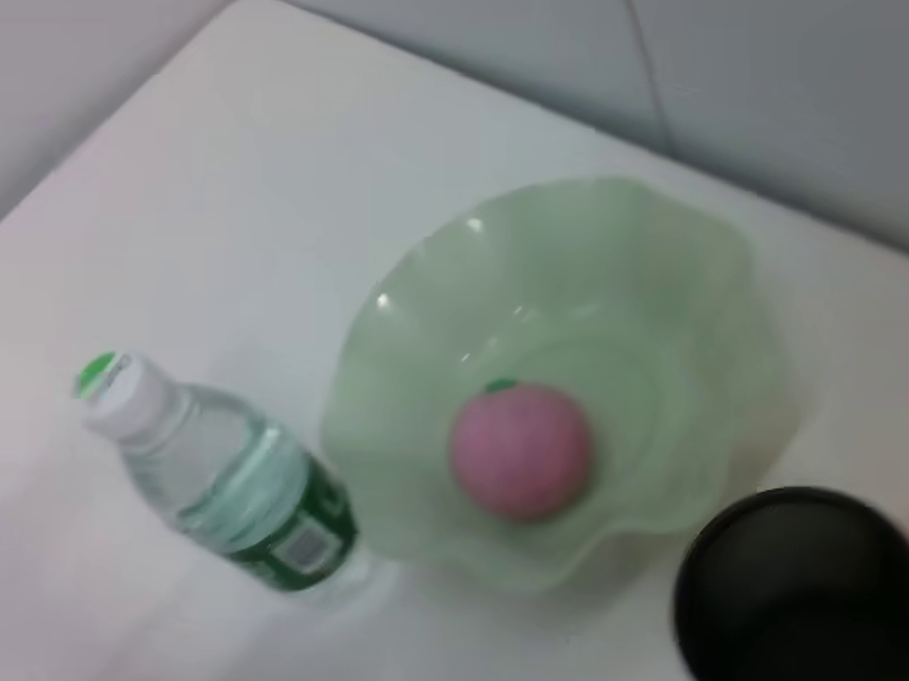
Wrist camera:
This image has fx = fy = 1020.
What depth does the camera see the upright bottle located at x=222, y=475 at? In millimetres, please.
410 millimetres
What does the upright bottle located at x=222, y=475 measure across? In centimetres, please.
5.9 centimetres
